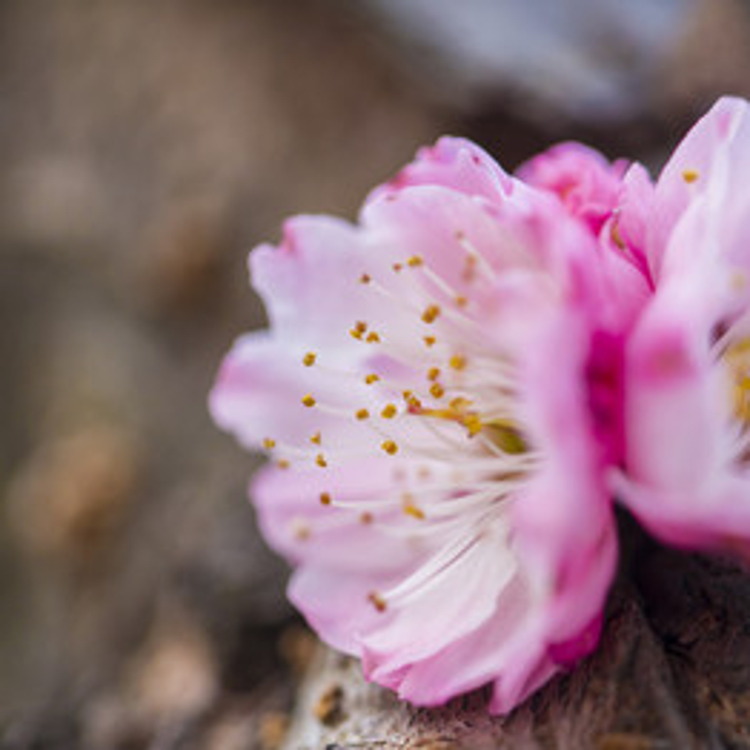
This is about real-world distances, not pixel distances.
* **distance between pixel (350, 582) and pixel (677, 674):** 2.1 cm
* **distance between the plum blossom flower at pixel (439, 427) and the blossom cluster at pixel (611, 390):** 1.5 cm
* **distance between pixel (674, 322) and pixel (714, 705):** 2.3 cm
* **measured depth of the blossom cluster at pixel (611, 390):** 8.6 cm
